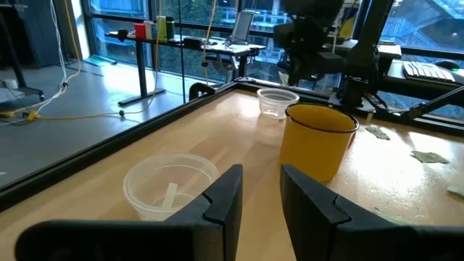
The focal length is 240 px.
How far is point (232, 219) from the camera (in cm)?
6.8
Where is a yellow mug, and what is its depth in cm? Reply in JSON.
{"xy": [308, 156], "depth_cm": 34.7}
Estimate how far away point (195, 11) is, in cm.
329.2
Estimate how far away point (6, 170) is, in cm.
158.4
